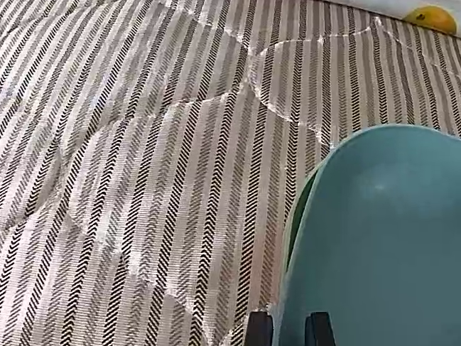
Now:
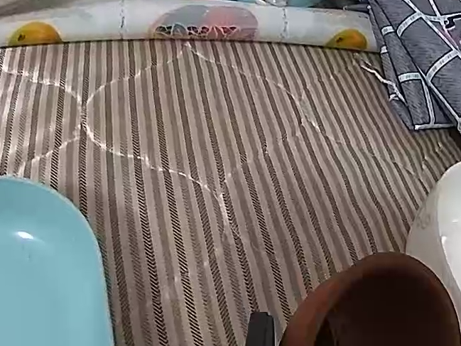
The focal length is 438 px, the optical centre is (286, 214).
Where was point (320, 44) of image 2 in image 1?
out of view
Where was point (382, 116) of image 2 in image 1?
out of view
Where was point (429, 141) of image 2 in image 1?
out of view
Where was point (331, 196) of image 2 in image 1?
out of view
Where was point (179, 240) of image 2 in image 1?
out of view
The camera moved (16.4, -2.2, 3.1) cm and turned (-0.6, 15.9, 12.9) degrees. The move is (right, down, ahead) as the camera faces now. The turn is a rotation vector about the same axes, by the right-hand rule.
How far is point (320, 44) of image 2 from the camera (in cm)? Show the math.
Match in image 1: out of view, so can't triangulate
Depth by eye: about 34.3 cm
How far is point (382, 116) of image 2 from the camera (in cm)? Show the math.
Match in image 1: out of view, so can't triangulate
Depth by eye: about 32.9 cm
